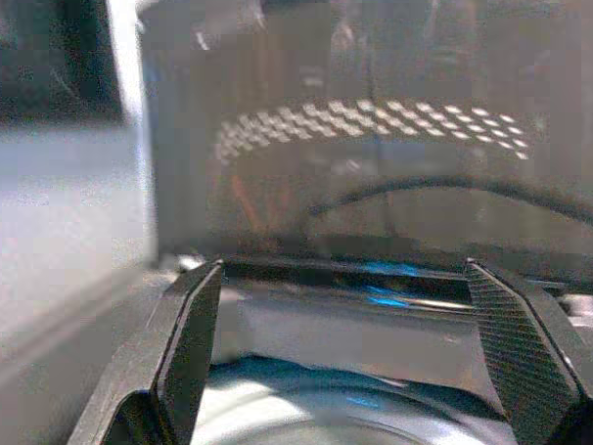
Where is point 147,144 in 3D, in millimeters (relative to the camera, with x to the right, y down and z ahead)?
(-149, -79, 394)

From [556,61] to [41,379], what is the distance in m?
0.43

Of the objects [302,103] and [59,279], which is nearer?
[302,103]

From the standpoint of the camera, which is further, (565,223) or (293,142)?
(293,142)

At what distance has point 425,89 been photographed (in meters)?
0.30

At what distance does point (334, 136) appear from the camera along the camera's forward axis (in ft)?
1.11

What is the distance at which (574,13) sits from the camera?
0.840 feet

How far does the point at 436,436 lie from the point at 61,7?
64.8cm

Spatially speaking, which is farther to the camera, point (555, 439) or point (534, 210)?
point (534, 210)

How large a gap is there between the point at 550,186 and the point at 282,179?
0.709ft

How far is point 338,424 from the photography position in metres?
0.41

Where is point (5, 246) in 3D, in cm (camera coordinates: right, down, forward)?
(-30.4, 2.5, 41.3)

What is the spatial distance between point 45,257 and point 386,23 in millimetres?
437

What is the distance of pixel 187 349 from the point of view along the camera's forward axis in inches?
3.20

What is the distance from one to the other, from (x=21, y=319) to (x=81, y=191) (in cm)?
16.3

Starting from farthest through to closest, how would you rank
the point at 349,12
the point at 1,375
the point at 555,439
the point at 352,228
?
1. the point at 352,228
2. the point at 349,12
3. the point at 1,375
4. the point at 555,439

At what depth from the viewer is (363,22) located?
1.003ft

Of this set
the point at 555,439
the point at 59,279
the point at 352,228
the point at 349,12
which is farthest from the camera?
the point at 59,279

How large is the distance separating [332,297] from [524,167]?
185 mm

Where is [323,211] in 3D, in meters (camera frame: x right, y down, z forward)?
(0.025, -0.010, 0.359)

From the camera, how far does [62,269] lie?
0.48 m

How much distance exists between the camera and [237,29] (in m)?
0.34

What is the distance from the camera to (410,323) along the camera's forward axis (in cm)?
32.3
